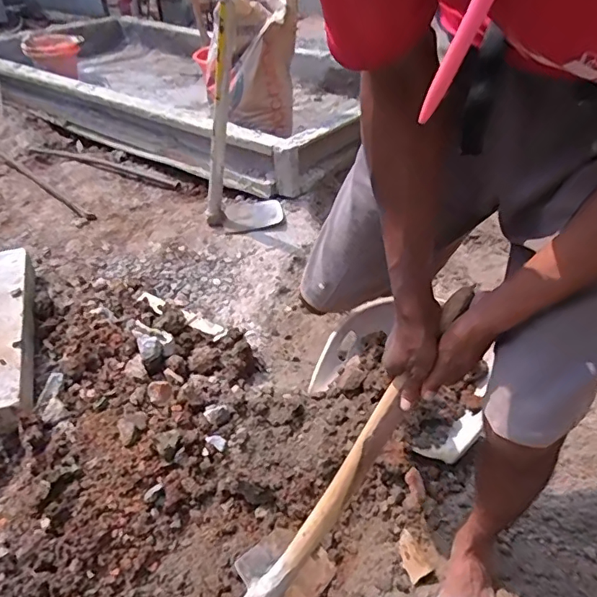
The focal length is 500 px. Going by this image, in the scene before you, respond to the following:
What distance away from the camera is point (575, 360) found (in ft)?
1.67

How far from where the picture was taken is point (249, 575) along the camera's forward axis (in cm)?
94.1

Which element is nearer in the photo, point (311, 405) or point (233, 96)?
point (311, 405)

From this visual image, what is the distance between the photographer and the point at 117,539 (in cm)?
101.2

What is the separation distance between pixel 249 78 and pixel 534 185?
4.859 feet

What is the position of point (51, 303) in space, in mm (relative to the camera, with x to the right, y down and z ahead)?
(-707, 14, 1432)

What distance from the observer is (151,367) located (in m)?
1.24

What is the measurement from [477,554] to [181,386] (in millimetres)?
721

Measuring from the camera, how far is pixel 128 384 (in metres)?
1.21

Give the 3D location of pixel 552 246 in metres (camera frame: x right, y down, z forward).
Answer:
(0.247, -0.050, 0.491)

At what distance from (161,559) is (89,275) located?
3.023ft

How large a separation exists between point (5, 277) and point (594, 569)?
1.53 m

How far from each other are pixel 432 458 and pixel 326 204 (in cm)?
104.4

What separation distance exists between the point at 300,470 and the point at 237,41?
146.3 centimetres

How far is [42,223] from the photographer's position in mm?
1861

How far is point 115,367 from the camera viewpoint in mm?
1240

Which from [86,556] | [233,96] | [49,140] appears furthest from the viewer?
[49,140]

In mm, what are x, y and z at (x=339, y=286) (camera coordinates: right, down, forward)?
(60, -17, 738)

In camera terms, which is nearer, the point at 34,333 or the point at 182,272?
the point at 34,333

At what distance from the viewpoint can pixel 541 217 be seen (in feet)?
1.92

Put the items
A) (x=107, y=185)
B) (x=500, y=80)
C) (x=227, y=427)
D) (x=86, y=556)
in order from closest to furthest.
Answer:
(x=500, y=80)
(x=86, y=556)
(x=227, y=427)
(x=107, y=185)

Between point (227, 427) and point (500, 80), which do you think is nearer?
point (500, 80)

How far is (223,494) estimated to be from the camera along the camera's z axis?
1.08 metres
